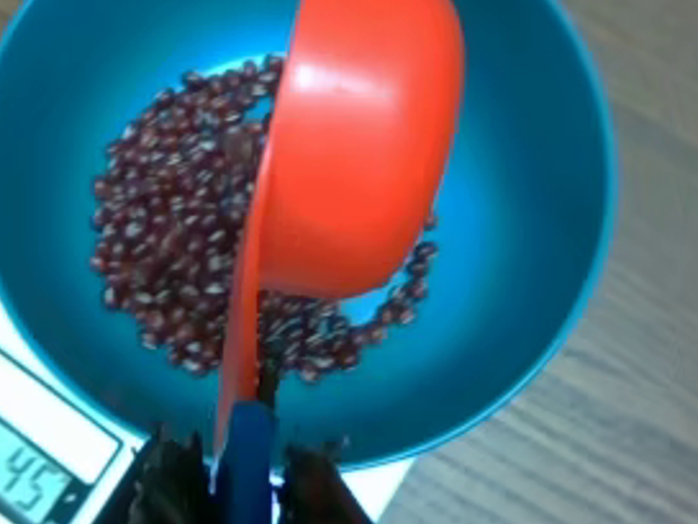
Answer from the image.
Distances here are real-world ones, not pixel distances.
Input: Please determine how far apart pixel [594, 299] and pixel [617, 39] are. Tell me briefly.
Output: My estimate is 11.1 cm.
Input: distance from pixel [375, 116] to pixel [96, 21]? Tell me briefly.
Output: Roughly 15.0 cm.
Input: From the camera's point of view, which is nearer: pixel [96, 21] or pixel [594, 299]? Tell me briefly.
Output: That's pixel [96, 21].
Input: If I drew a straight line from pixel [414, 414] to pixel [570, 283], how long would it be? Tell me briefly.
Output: Estimated: 5.2 cm.
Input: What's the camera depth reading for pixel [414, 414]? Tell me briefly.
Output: Somewhere near 22.6 cm.
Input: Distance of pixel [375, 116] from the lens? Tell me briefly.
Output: It's about 12.8 cm away.
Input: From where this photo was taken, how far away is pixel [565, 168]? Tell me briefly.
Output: Roughly 23.5 cm from the viewpoint.
